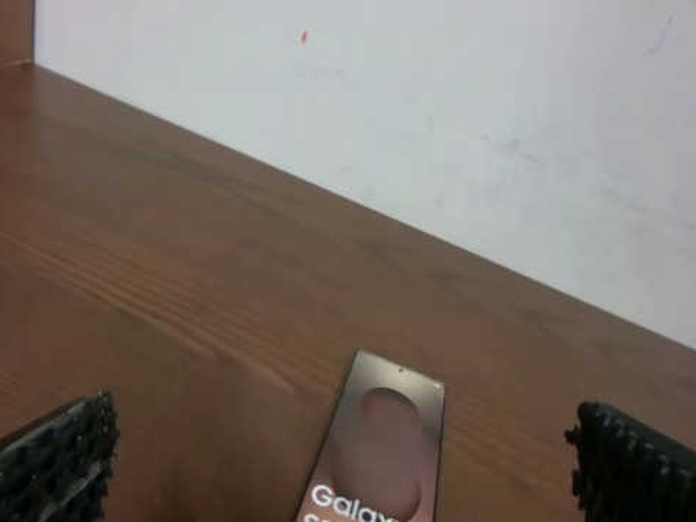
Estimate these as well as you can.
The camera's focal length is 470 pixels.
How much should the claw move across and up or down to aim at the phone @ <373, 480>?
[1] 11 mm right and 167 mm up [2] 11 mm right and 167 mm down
[2]

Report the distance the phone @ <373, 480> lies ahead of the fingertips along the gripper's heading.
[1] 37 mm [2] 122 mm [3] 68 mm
[2]

